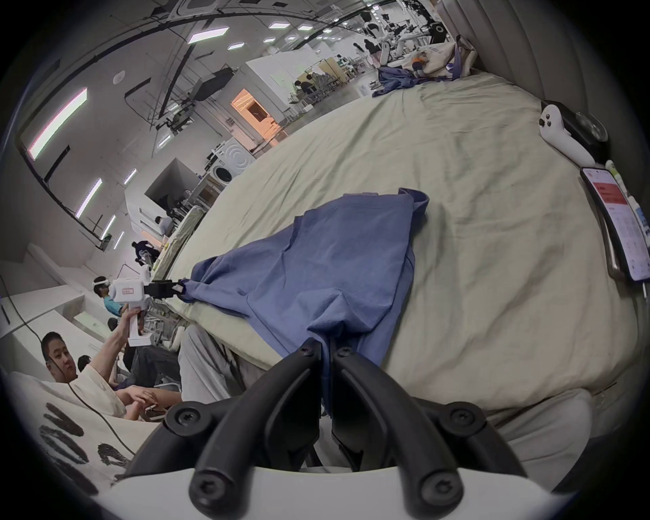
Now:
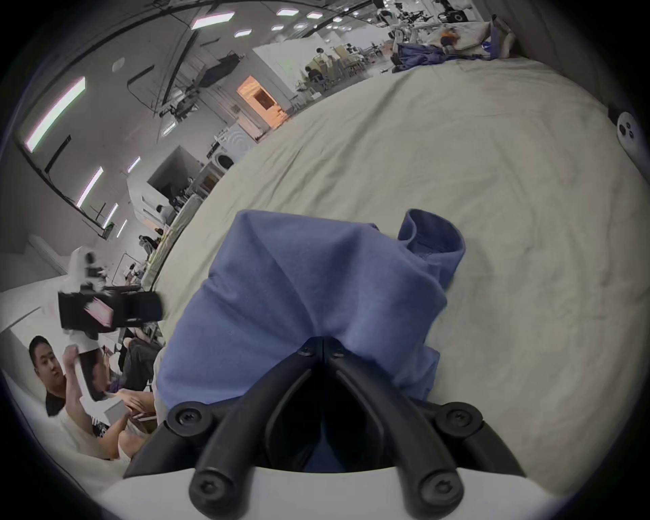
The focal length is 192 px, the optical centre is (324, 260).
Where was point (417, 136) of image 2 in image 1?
[373, 163]
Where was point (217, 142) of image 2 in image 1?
[215, 155]
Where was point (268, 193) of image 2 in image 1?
[278, 202]
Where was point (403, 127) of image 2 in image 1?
[366, 156]
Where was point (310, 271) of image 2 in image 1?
[313, 233]
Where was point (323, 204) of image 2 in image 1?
[317, 207]
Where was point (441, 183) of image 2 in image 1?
[378, 191]
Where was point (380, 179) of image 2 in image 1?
[348, 192]
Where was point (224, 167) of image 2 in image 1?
[223, 180]
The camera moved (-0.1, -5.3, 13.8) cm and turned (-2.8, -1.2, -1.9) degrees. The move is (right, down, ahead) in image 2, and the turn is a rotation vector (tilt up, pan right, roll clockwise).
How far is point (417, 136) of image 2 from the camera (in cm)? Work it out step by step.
Match in image 1: (373, 163)
Lens distortion: too large to triangulate
Depth ≈ 16.9 cm
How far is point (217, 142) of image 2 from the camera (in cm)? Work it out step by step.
Match in image 1: (215, 155)
Lens distortion: too large to triangulate
Depth ≈ 236.7 cm
